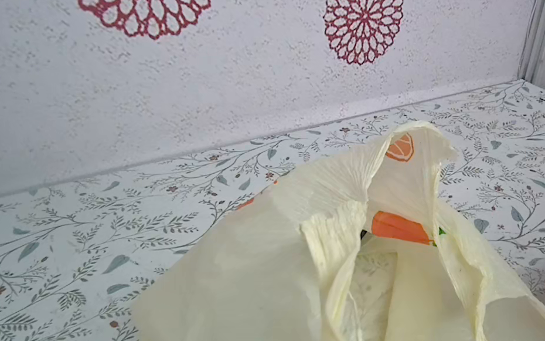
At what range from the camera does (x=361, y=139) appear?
669 mm

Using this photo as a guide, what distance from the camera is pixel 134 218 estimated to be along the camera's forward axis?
57.4 centimetres

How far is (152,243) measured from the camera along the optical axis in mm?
526

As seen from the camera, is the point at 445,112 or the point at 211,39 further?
the point at 445,112

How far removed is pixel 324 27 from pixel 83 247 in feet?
1.595

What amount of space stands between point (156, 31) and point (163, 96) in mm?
93

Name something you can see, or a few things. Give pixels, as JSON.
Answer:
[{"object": "plastic bag", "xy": [248, 304]}]

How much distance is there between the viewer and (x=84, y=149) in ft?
2.250

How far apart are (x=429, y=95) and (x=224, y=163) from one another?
17.44 inches

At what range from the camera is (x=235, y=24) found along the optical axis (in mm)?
665

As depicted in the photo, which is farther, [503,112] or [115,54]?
[503,112]

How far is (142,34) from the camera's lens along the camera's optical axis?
0.635 metres

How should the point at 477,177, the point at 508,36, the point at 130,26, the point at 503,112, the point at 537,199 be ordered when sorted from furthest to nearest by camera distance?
the point at 508,36
the point at 503,112
the point at 130,26
the point at 477,177
the point at 537,199

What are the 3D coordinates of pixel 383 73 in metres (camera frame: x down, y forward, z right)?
(-0.187, 0.785, 0.228)

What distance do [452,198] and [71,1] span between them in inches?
22.22

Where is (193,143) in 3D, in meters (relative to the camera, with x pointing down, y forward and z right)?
(-0.043, 0.735, -0.129)

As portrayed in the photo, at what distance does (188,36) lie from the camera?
0.653 metres

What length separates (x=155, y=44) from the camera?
0.646 m
